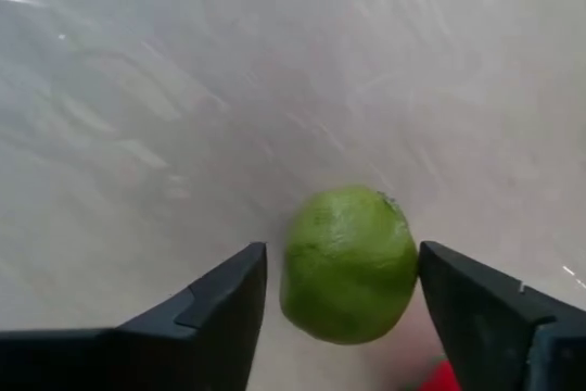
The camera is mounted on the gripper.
Determine how far the end effector tips are from the lime. Report lengths in metres. Number only.
0.005
